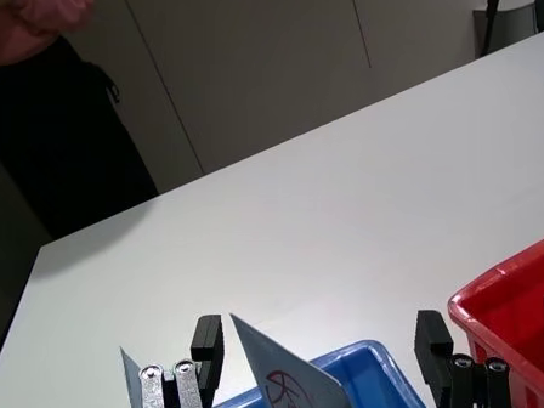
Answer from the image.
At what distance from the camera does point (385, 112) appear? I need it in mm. 833 mm
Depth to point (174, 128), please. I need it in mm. 1873 mm
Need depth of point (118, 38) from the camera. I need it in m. 1.672 m
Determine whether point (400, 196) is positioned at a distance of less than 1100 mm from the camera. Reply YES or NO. YES
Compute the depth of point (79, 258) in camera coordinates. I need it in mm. 761 mm
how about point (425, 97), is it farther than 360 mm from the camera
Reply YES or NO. YES
